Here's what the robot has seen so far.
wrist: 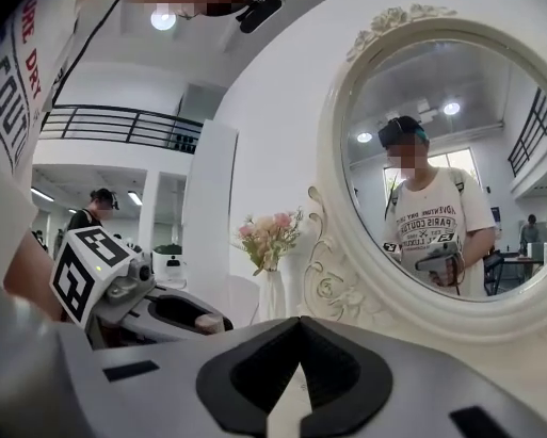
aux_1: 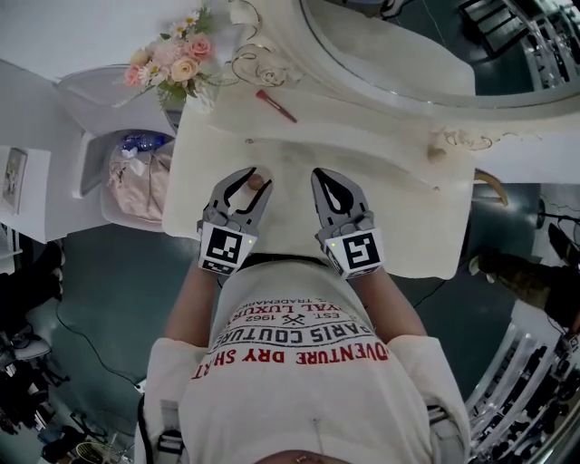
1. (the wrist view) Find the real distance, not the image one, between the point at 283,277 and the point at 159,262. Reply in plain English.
A string stretched from the point at 283,277 to the point at 159,262 would measure 205.3 cm.
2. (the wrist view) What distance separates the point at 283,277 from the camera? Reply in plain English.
The camera is separated from the point at 283,277 by 43.4 cm.
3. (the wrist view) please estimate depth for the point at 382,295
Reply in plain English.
The point at 382,295 has a depth from the camera of 19.8 cm.
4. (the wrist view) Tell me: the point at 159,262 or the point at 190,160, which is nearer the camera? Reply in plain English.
When the point at 159,262 and the point at 190,160 are compared by distance to the camera, the closer is the point at 159,262.
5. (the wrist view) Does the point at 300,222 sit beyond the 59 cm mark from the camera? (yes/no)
No.
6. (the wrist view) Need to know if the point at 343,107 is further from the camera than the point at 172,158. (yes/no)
No.
